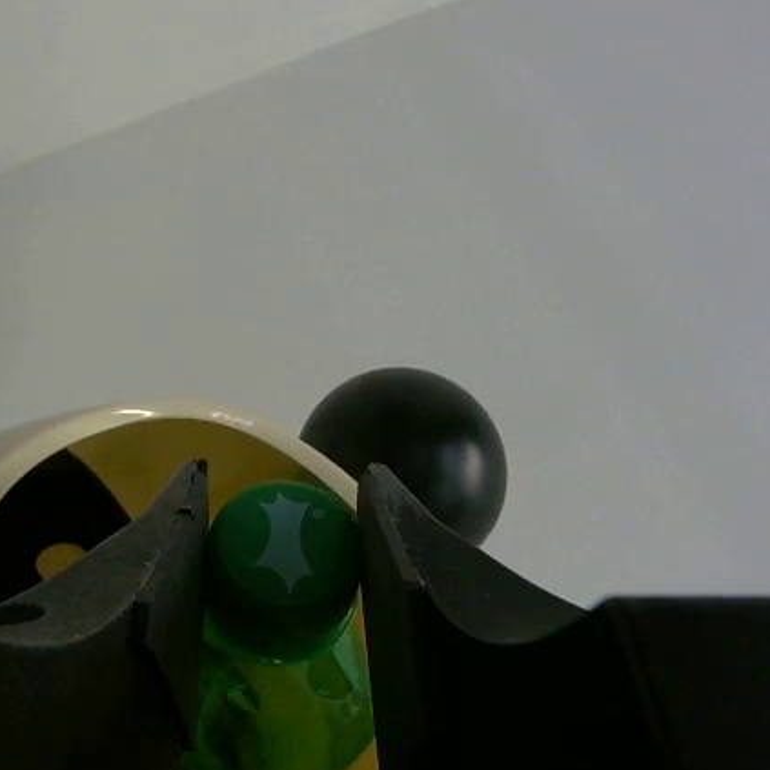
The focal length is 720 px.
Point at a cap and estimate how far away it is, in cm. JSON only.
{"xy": [283, 539], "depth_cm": 12.8}
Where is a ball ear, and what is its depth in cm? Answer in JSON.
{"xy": [414, 421], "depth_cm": 22.5}
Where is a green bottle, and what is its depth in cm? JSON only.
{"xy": [283, 725], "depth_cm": 14.0}
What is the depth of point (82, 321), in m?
0.633
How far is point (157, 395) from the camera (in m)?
0.580
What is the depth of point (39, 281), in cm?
66.6
